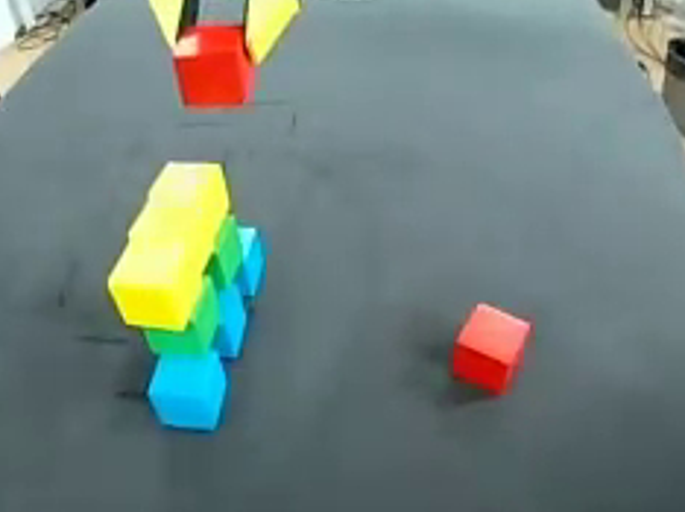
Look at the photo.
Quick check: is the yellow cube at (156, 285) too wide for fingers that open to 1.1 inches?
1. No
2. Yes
2.
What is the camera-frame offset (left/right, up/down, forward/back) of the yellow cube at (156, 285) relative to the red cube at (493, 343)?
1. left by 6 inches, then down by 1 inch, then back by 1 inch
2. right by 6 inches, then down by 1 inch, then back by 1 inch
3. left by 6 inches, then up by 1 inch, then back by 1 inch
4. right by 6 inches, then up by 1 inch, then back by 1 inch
3.
